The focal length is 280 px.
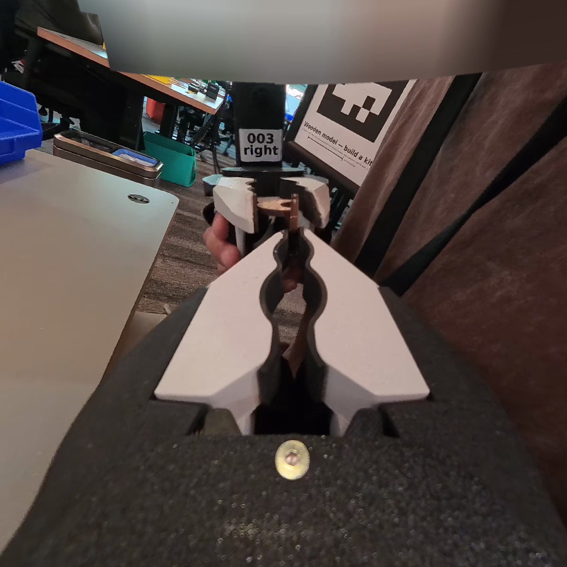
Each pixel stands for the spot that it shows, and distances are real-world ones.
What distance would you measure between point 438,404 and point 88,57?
1.779 meters

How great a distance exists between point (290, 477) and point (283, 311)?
1.539 metres

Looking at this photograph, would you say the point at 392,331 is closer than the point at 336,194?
Yes

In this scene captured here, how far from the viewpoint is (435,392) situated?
0.065m

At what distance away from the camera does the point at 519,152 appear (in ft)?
0.426

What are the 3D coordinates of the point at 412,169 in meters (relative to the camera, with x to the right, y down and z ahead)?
(0.097, -0.085, 0.199)

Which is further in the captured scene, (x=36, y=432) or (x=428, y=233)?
(x=36, y=432)

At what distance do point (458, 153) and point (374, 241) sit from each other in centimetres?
8.0

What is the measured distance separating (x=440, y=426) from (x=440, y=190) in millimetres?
164

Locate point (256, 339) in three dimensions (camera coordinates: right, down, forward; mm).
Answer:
(-7, 15, 79)

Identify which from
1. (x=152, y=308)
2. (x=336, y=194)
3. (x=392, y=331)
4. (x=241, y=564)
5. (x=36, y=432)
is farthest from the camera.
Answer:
(x=336, y=194)

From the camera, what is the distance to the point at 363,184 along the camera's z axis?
26.1 cm

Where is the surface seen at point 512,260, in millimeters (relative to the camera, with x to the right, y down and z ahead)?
(117, -12, 138)

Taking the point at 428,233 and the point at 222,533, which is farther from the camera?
the point at 428,233

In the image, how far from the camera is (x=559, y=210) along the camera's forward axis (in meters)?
0.120

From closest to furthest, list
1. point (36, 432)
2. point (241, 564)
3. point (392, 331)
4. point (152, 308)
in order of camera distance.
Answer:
point (241, 564), point (392, 331), point (36, 432), point (152, 308)

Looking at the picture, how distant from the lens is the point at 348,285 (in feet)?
0.319

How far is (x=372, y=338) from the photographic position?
78 mm

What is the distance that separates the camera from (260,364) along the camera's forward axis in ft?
0.238

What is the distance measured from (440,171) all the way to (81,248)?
0.398 metres

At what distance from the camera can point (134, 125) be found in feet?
4.941

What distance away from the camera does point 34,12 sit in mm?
1359
